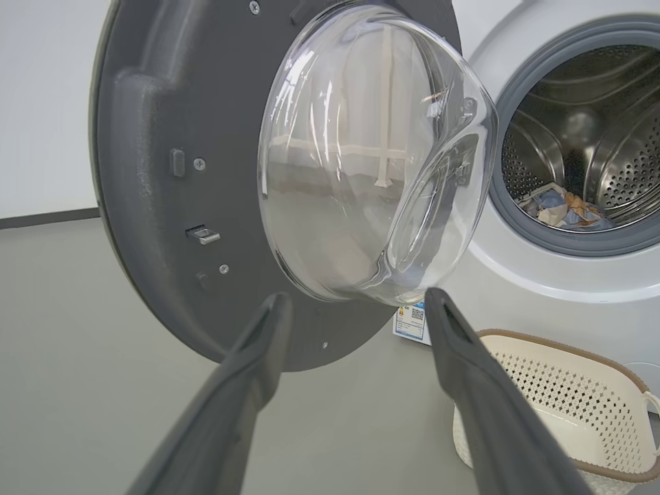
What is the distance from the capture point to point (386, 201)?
261mm

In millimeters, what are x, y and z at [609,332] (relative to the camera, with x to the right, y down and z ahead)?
(452, 140, 496)

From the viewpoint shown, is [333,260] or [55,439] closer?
[333,260]

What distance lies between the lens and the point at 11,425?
2.016 feet

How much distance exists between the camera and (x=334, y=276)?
0.902 feet

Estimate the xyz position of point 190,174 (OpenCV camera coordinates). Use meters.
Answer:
(-0.080, -0.042, 0.201)

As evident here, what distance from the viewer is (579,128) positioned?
0.677m

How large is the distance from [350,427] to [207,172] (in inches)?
20.22

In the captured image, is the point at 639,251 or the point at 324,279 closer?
the point at 324,279

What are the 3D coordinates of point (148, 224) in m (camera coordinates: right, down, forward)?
(-0.102, -0.013, 0.198)

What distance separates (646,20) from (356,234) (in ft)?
1.441

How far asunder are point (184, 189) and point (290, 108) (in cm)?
8.3

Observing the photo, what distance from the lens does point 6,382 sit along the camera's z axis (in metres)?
0.694

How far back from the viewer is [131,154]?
0.600 feet

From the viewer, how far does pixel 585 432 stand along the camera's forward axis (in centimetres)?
51.6

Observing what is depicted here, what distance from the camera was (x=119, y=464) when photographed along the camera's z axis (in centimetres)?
54.3

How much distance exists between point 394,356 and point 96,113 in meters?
0.656

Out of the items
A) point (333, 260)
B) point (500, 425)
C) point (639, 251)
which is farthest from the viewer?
point (639, 251)

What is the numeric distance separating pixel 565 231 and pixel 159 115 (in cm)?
58.1

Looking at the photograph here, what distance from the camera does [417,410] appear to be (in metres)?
0.587

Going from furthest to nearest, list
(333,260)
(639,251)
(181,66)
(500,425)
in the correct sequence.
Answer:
(639,251)
(333,260)
(181,66)
(500,425)

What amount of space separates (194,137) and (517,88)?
0.440m

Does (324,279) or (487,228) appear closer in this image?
(324,279)
